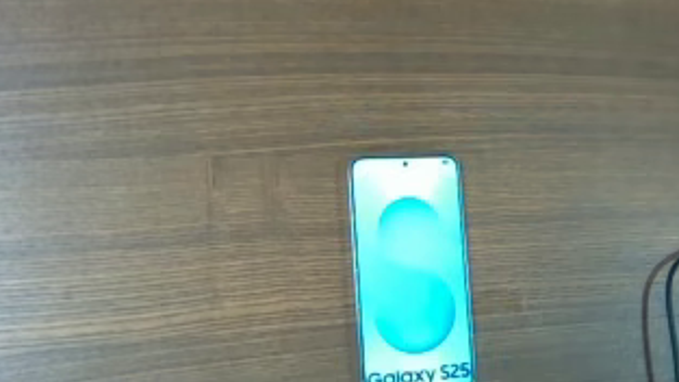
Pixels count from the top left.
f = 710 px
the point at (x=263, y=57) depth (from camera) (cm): 44.0
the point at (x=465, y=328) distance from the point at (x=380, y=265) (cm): 6.6
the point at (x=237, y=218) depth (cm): 42.4
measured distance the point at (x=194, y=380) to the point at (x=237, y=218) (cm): 9.5
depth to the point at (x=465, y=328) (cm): 42.8
